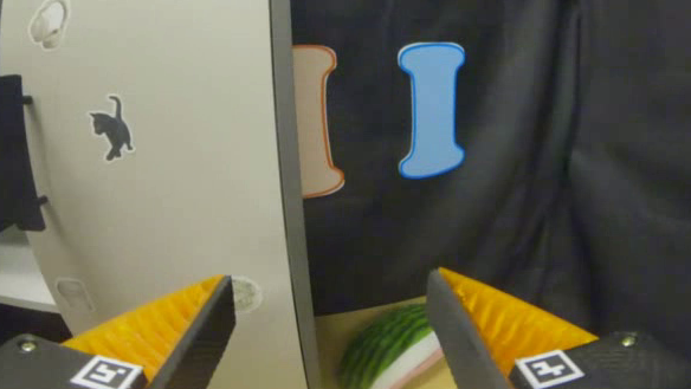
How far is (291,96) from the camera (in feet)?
0.933

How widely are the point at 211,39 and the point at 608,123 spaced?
80.3 centimetres

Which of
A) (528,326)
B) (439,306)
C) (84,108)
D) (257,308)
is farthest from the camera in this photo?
(257,308)

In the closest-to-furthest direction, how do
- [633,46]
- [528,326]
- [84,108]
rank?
[528,326] < [84,108] < [633,46]

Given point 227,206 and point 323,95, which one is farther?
point 323,95

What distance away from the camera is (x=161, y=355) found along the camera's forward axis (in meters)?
0.094

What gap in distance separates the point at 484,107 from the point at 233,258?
625 mm

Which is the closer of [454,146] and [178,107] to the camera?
[178,107]

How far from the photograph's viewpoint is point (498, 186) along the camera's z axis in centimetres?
79.6

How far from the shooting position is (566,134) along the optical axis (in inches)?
29.78

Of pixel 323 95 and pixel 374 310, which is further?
pixel 374 310

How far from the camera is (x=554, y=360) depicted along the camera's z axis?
8.0 centimetres

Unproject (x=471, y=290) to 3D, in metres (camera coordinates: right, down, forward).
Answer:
(0.049, 0.044, 0.139)

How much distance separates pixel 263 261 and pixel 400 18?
0.559 m

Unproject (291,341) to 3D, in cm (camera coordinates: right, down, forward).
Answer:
(-5.1, 17.3, 36.1)

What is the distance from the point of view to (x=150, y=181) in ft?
0.893

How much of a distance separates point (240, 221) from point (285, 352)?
17.7cm

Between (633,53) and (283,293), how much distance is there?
0.821m

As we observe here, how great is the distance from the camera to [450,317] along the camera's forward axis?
0.434 ft

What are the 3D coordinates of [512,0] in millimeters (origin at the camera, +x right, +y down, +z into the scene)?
(370, -447, 653)

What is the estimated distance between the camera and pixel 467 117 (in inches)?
29.00

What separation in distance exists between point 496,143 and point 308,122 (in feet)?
1.330

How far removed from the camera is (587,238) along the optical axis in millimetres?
777
